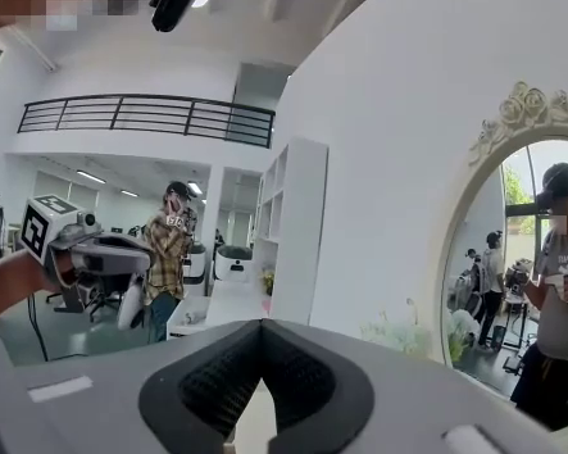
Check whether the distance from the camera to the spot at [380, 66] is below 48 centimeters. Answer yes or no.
No.
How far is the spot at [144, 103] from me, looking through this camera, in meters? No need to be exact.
2.86 meters.
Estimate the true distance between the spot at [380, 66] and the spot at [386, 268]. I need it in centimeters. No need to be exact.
88 centimeters.
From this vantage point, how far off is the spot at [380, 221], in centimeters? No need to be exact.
67 centimeters.
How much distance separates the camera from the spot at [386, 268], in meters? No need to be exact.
0.60 meters.
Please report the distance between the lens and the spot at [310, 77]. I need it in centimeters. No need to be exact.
167 centimeters.
